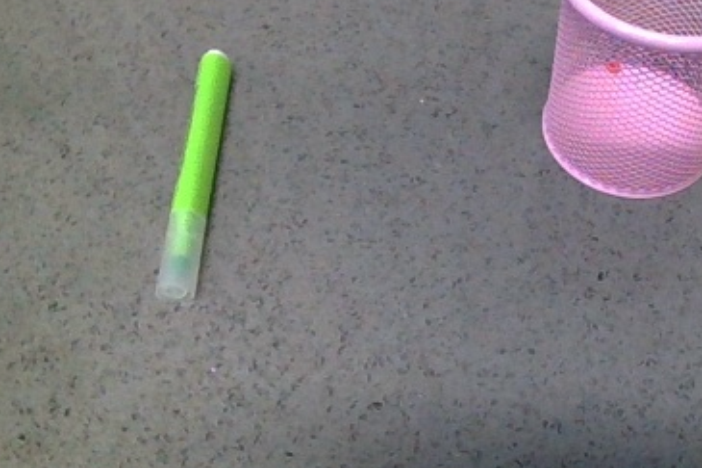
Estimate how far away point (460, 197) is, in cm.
33.5
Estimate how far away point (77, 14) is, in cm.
40.9
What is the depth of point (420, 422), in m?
0.275
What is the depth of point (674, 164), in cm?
33.1
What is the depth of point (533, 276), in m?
0.312
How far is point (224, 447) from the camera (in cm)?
26.9
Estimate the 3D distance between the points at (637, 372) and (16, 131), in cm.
30.6
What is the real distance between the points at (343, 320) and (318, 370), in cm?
2.2
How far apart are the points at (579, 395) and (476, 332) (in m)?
0.046
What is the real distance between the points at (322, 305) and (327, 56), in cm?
14.2
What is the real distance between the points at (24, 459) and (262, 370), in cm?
8.6
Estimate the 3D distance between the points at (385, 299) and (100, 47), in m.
0.217
